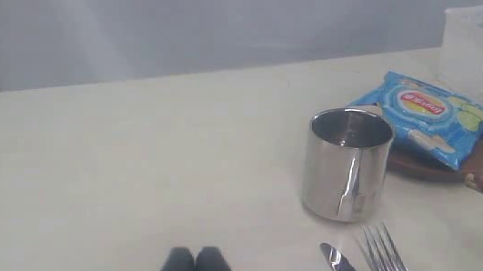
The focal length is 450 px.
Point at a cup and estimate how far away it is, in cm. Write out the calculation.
Position in the image: (366, 139)
Edges: (333, 219), (355, 109)
Size in pixels = √((355 − 333)² + (219 − 109)²) = 112 px
Real size ≈ 9.7 cm
Distance from the camera = focal length × real size / size in pixels = 450 × 9.7 / 112 = 39.0 cm
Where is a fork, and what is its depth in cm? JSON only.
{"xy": [382, 255], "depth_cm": 35.4}
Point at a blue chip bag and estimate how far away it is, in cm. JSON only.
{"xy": [438, 123], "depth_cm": 45.5}
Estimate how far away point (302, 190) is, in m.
0.408
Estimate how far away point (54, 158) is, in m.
0.490
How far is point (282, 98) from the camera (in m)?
0.596
